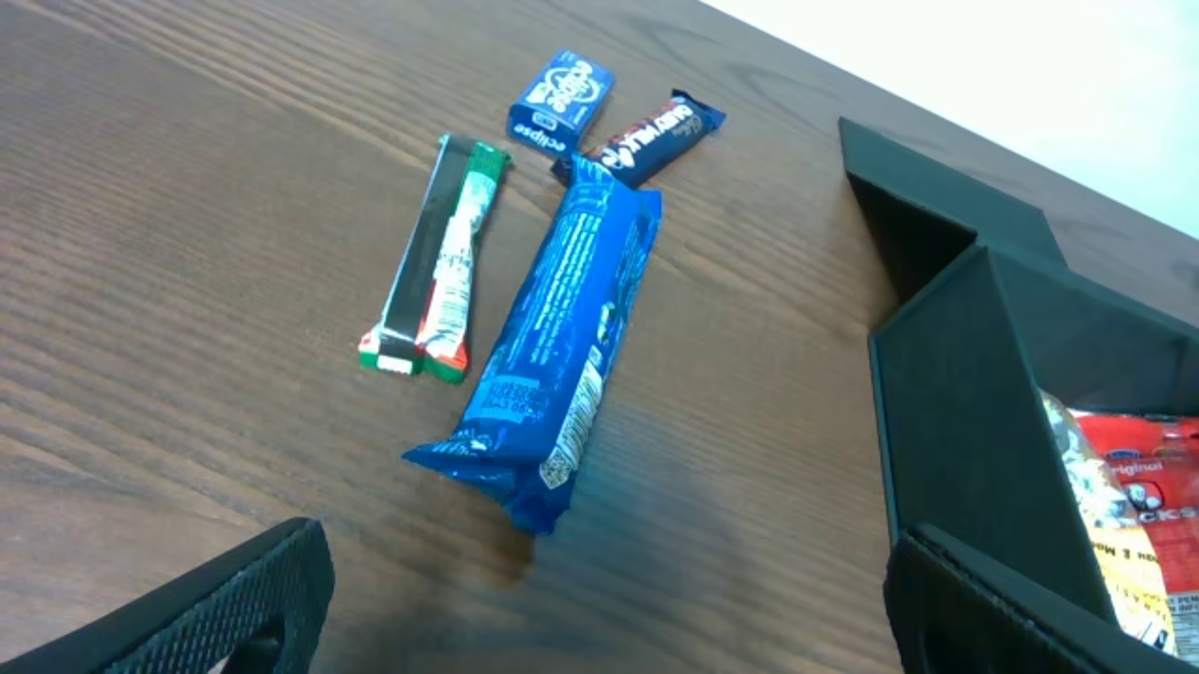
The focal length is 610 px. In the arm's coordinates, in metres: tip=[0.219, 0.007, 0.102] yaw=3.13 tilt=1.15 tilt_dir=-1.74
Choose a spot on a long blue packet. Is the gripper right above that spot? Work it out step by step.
Long blue packet: pixel (510, 452)
Going straight down, the gripper lands: below the picture
Error right in the picture: about -0.002 m
Error up in the picture: about 0.055 m
Picture right, in the arm's axes = (cos(yaw), sin(yaw)) = (cos(3.13), sin(3.13)) = (-1.000, 0.012)
Picture up, in the arm's axes = (-sin(yaw), cos(yaw)) = (-0.012, -1.000)
Move = error right * picture right + error up * picture up = -0.002 * (-1.000, 0.012) + 0.055 * (-0.012, -1.000) = (0.001, -0.055) m
New position = tip + move = (0.219, 0.007) + (0.001, -0.055) = (0.220, -0.048) m
Length of the move = sqrt(0.001^2 + (-0.055)^2) = 0.055 m
Lined up (within 0.02 m)? 0.055 >= 0.02, so no
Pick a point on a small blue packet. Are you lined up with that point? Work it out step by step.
Small blue packet: pixel (551, 113)
Going straight down, the gripper lands: below the picture
Error right in the picture: about 0.002 m
Error up in the picture: about 0.262 m
Picture right, in the arm's axes = (cos(yaw), sin(yaw)) = (cos(3.13), sin(3.13)) = (-1.000, 0.012)
Picture up, in the arm's axes = (-sin(yaw), cos(yaw)) = (-0.012, -1.000)
Move = error right * picture right + error up * picture up = 0.002 * (-1.000, 0.012) + 0.262 * (-0.012, -1.000) = (-0.005, -0.262) m
New position = tip + move = (0.219, 0.007) + (-0.005, -0.262) = (0.214, -0.255) m
Length of the move = sqrt((-0.005)^2 + (-0.262)^2) = 0.262 m
Lined up (within 0.02 m)? 0.262 >= 0.02, so no
